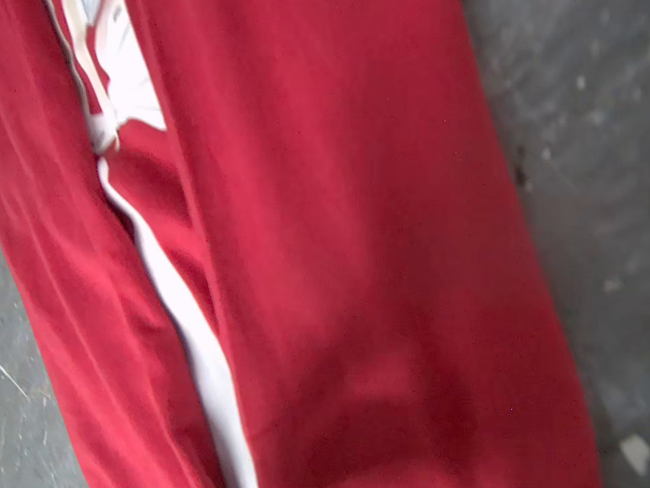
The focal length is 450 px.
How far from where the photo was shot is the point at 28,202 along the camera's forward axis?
190 millimetres

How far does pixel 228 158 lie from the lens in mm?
108

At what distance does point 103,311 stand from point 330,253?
0.355ft

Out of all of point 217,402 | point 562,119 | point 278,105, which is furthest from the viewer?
point 217,402

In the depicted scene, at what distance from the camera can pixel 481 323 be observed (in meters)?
0.082

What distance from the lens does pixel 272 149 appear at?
0.331ft

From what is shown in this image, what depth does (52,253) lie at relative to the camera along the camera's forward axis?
0.181 metres

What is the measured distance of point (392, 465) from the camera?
3.64 inches

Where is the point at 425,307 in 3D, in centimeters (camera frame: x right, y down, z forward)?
(2.0, 1.2, 8.7)

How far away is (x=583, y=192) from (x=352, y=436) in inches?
2.63

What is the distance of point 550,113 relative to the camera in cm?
7.4

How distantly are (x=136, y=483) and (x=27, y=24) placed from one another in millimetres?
157

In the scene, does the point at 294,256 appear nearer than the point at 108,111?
Yes

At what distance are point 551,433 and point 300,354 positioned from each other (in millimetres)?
55

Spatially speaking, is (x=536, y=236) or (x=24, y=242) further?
(x=24, y=242)

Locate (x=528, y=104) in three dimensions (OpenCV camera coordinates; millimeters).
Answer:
(35, -22, 76)

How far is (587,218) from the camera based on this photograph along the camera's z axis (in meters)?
0.072

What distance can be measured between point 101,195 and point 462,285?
4.96 inches

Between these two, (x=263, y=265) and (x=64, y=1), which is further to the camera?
(x=64, y=1)

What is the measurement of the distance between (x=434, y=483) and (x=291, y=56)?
88 millimetres

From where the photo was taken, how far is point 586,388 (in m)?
0.074

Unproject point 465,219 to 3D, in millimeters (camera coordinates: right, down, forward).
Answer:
(26, -4, 82)

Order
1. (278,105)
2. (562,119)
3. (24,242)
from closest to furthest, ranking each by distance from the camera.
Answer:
(562,119) < (278,105) < (24,242)
